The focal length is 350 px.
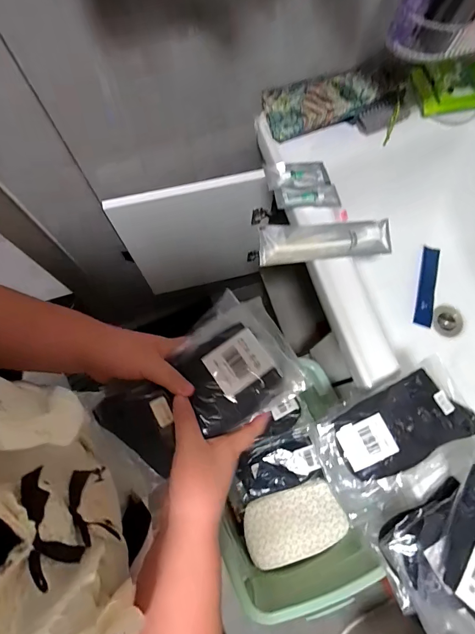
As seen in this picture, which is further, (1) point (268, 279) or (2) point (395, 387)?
(1) point (268, 279)

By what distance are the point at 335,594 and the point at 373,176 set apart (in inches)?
27.35

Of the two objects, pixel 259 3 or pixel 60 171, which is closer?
pixel 259 3

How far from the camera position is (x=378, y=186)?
0.645m

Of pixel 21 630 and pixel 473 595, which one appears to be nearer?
pixel 21 630

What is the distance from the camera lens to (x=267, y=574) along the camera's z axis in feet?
2.101

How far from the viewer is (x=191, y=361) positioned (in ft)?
1.132

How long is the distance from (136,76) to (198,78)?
0.082m

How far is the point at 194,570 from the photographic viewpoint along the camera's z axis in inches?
10.38

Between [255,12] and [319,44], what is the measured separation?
0.431ft

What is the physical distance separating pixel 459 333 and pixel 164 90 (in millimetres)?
640

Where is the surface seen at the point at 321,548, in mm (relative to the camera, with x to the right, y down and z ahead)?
(155, 428, 644)

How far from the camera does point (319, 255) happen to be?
50.8 centimetres

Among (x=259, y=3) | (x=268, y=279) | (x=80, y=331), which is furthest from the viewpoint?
(x=268, y=279)

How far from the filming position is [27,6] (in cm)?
35.8

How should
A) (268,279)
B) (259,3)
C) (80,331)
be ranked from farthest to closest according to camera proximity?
(268,279) → (259,3) → (80,331)

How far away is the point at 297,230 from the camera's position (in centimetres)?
49.3

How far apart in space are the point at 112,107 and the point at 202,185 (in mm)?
187

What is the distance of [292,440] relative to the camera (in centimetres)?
71.9

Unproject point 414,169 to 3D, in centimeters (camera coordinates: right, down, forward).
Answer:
(32.2, -26.8, 63.5)

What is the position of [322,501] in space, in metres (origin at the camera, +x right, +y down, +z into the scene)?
(0.165, 0.358, 0.677)

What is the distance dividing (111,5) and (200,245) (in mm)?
485

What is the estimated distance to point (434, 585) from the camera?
1.120ft
